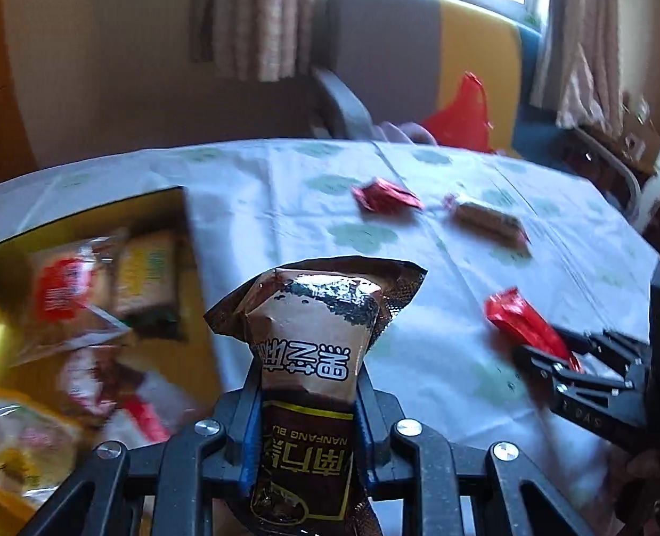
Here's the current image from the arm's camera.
Relative to the camera, the spot at (71,167) sits at a depth of 39.1 cm.
The spot at (89,252) sits 19.8 cm from the camera.
Of the spot at (84,140) and the spot at (45,418), the camera is closer to the spot at (45,418).
Relative to the camera, the spot at (341,498) sits at a depth of 8.5 cm.
As the crow flies, the spot at (96,275) to the spot at (89,252) is 2.1 cm.
The camera is separated from the spot at (96,275) by 19.5 cm.
Looking through the camera, the spot at (544,149) is about 115.9 cm away.
distance from the spot at (544,149) to the spot at (71,167) is roughly 161.7 cm
